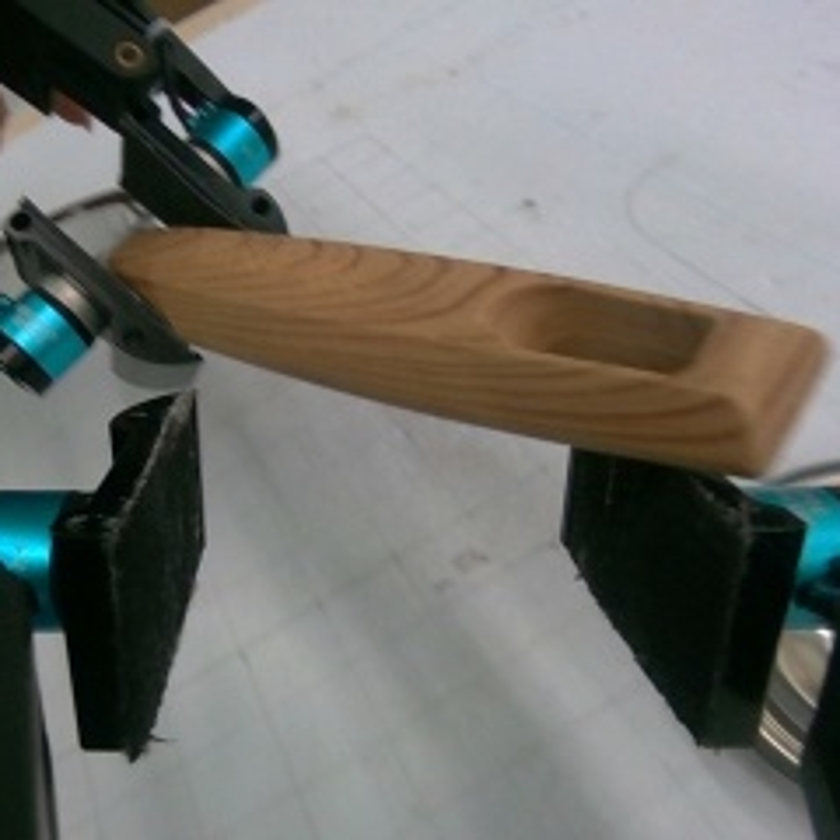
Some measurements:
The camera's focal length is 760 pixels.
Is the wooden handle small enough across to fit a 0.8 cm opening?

nope

